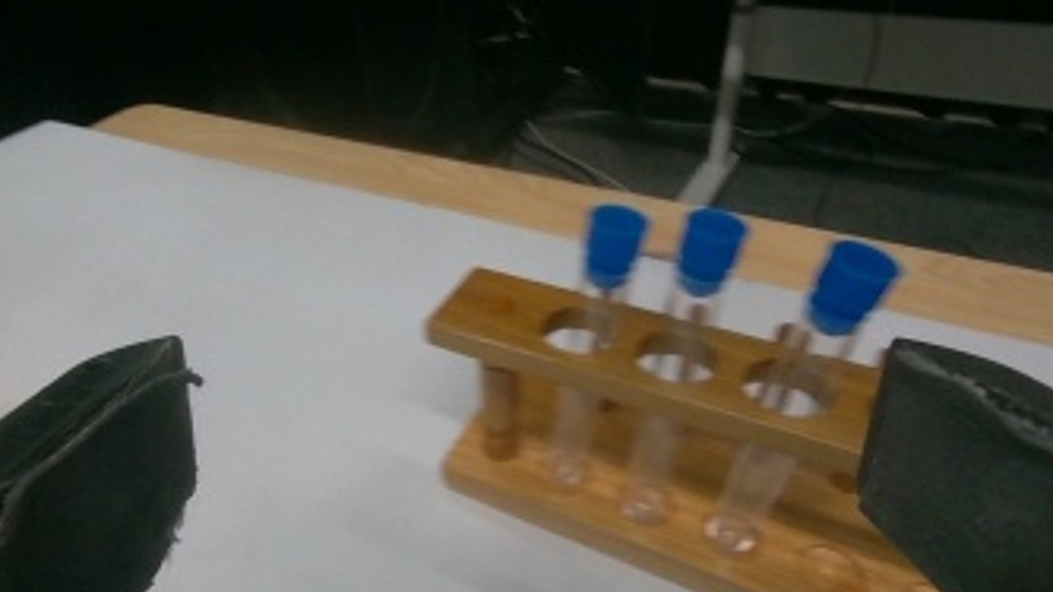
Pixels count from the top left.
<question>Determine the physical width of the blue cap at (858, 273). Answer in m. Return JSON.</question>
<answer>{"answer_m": 0.013}</answer>
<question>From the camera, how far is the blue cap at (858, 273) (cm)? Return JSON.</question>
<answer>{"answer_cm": 15.6}</answer>
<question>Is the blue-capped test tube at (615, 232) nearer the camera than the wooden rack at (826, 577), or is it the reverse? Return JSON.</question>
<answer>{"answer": "blue-capped test tube"}</answer>
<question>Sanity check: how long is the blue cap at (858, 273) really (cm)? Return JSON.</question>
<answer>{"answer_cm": 2.2}</answer>
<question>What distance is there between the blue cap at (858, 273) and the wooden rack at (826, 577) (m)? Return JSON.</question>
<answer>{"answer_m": 0.113}</answer>
